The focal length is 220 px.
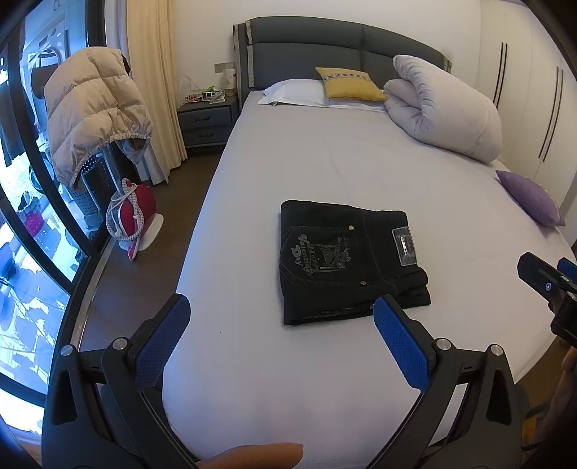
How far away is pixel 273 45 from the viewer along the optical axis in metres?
1.176

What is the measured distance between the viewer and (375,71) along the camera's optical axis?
4.194 ft

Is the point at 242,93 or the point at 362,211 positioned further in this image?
the point at 242,93

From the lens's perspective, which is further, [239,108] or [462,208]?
[239,108]

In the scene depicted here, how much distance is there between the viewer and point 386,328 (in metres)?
0.093

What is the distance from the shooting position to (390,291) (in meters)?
0.275

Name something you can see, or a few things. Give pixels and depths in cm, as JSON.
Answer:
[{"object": "lavender bed sheet", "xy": [361, 162], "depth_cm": 57.6}]

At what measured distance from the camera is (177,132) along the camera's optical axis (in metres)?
1.355

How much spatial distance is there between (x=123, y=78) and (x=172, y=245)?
0.862m

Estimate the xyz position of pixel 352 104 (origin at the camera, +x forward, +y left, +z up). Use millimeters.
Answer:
(1114, -414, 778)

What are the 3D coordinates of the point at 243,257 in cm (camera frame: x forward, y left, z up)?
(34.2, 6.1, -3.3)

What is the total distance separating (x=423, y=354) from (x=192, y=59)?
6.636 ft

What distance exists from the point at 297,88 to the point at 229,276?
1.244m

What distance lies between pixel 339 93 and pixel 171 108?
1127 millimetres

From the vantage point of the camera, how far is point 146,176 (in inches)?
51.49

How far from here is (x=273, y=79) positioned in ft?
4.409

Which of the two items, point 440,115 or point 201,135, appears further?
point 201,135

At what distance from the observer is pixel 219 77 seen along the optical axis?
140.3cm
